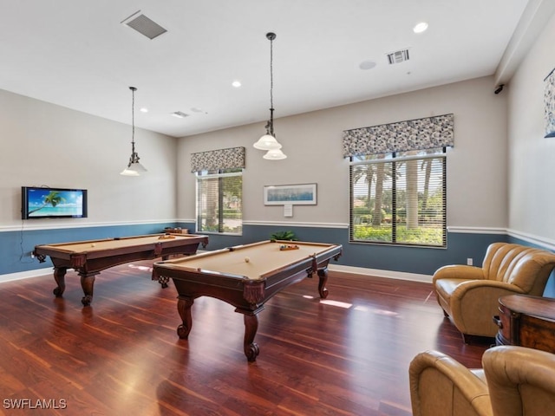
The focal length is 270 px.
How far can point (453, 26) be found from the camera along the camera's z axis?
124 inches

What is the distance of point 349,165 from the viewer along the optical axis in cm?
545

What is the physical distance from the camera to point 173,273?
8.43ft

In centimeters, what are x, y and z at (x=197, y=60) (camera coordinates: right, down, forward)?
(-113, -208, 385)

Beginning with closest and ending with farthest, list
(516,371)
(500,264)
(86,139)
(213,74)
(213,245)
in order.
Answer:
(516,371)
(500,264)
(213,74)
(86,139)
(213,245)

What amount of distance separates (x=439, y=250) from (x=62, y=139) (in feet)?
24.5

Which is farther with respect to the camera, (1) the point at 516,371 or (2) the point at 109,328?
(2) the point at 109,328

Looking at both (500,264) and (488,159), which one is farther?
(488,159)

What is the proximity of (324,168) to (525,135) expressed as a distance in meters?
3.10

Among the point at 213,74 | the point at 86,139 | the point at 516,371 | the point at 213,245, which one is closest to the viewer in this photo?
the point at 516,371

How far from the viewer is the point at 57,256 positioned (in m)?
3.60

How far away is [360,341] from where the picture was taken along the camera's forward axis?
2650mm

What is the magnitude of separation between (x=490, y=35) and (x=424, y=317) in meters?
3.47

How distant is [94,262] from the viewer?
11.9 feet

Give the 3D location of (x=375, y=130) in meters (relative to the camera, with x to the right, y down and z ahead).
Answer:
(1.83, -1.46, 5.16)

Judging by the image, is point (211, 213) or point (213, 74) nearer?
point (213, 74)

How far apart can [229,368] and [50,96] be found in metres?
5.80

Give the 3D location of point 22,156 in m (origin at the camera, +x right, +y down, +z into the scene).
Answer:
(-4.67, -0.94, 5.01)

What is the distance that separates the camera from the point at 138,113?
6.00m

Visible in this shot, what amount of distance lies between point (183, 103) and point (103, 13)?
99.5 inches

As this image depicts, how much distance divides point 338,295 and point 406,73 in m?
3.56

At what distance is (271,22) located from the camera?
10.1ft

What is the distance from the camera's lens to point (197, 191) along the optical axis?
7.69 metres
